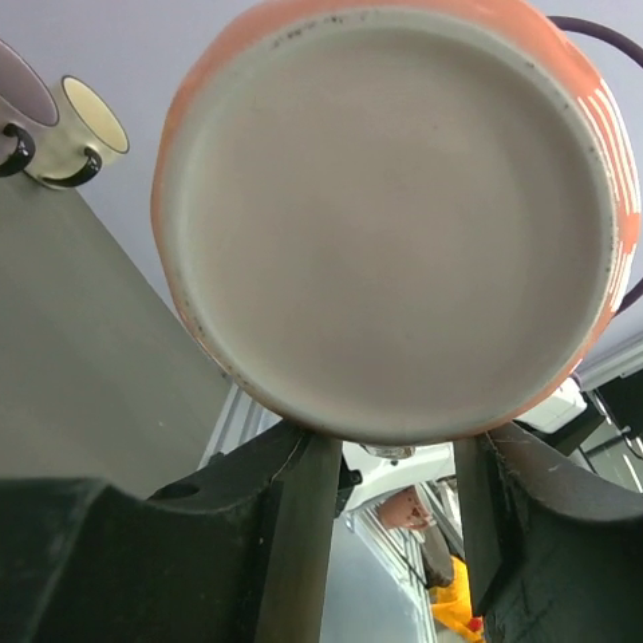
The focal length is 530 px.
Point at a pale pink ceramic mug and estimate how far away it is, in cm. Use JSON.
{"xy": [398, 197], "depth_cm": 8.0}
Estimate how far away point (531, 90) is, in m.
0.07
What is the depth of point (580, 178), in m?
0.08
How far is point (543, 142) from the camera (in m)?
0.08
